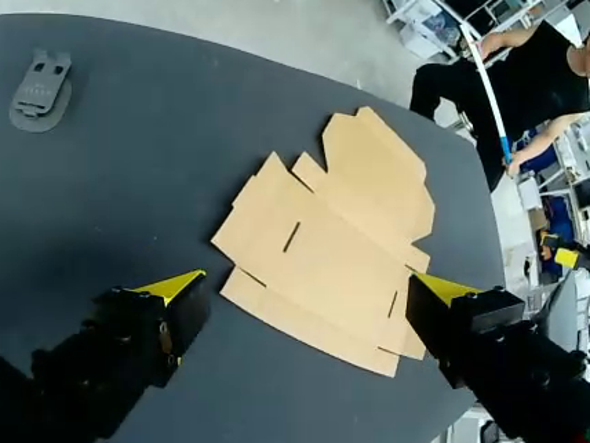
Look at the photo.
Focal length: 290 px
Looking through the camera, the spot at pixel (252, 403) is about 279 millimeters away.
Out of the spot at pixel (527, 17) and the spot at pixel (168, 171), closest to the camera is the spot at pixel (168, 171).
Of the two, the spot at pixel (152, 24) and the spot at pixel (301, 60), the farther is the spot at pixel (301, 60).
